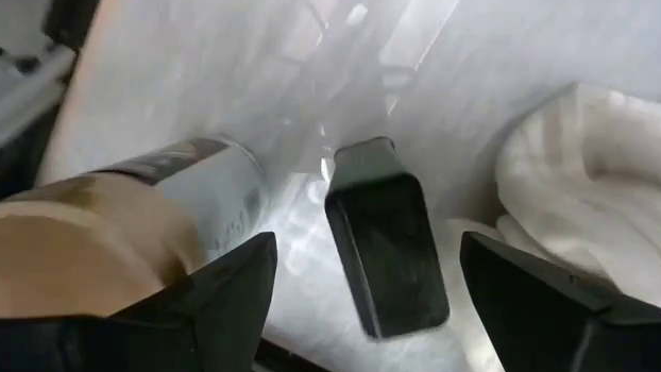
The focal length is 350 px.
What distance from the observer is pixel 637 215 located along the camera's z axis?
12.4 cm

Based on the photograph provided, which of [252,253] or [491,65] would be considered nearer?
[252,253]

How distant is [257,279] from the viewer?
8.8 centimetres

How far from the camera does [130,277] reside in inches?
3.47

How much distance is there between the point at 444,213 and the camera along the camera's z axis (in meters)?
0.19

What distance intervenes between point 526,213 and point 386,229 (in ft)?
0.22

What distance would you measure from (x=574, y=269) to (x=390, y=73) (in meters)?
0.12

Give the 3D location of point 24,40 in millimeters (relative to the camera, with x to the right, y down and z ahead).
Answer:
(-156, -74, 180)

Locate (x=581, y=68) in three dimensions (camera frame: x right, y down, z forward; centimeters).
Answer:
(12.6, -5.9, 16.8)

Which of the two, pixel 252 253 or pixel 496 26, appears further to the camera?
pixel 496 26

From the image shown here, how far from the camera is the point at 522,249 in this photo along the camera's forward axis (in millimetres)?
136

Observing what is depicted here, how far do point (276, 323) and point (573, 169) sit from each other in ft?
0.61

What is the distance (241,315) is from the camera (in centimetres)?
7.9

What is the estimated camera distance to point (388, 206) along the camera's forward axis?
108mm

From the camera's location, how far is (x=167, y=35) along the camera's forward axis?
0.18 metres

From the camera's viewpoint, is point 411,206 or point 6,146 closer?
point 411,206

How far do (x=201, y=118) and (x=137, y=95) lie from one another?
0.119 ft
